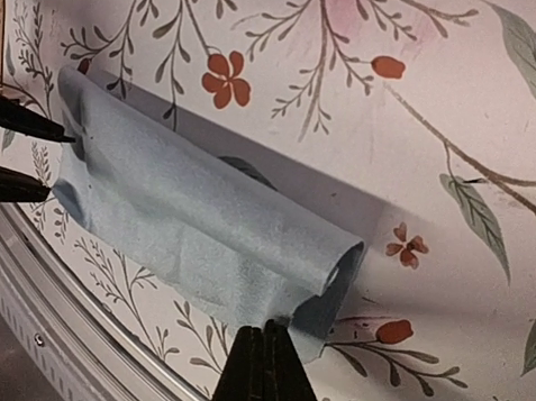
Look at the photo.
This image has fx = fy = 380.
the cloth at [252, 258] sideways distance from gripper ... Left 0.1 in
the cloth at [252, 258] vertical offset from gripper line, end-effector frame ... Up 0.8 in
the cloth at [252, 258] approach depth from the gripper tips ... 0.5 in
